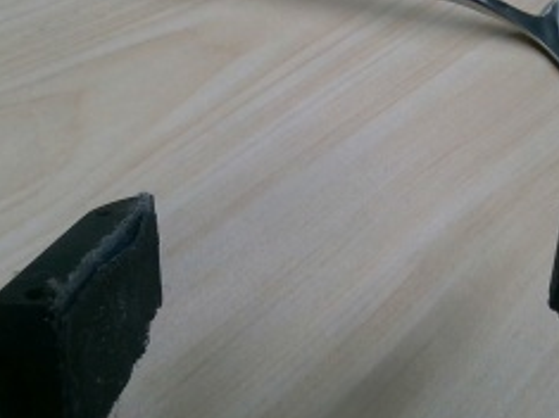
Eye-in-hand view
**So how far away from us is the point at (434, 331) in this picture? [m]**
The range from the camera to the point at (434, 331) is 0.133 metres.

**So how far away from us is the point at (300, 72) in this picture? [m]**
The range from the camera to the point at (300, 72) is 0.176 metres.

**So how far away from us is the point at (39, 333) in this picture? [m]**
The range from the camera to the point at (39, 333) is 0.065 metres.

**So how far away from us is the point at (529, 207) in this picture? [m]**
The range from the camera to the point at (529, 207) is 0.154 metres.

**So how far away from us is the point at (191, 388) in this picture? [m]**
The range from the camera to the point at (191, 388) is 0.123 metres.

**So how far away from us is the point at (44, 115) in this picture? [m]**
The range from the camera to the point at (44, 115) is 0.160 metres.

